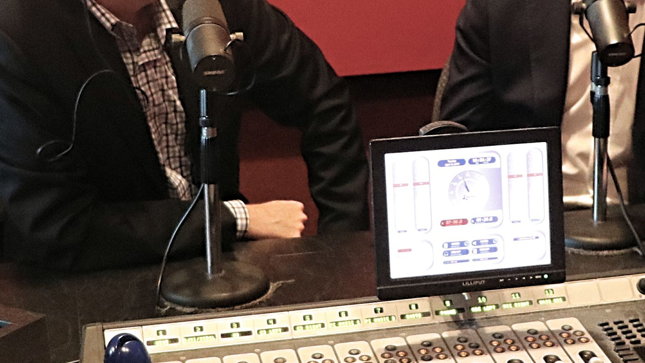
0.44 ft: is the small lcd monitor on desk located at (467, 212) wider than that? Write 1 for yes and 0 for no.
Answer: 1
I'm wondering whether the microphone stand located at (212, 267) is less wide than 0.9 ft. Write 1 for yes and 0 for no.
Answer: 1
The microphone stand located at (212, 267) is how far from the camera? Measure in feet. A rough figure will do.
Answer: 8 ft
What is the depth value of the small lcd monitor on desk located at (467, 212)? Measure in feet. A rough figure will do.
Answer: 8 ft
